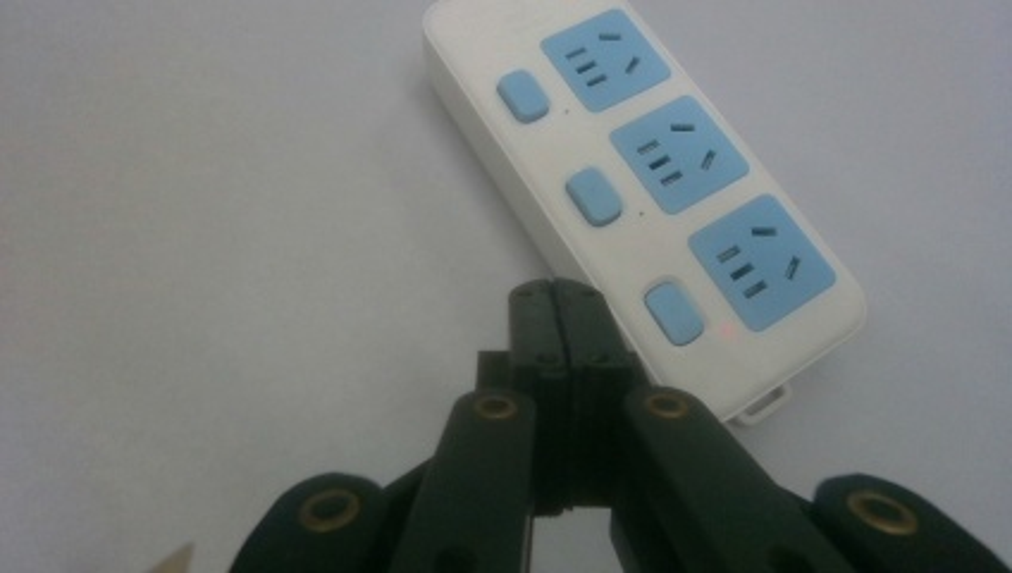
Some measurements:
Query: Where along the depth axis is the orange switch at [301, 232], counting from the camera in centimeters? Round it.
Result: No orange switch in view.
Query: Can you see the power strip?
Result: Yes.
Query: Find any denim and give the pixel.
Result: No denim in this image.
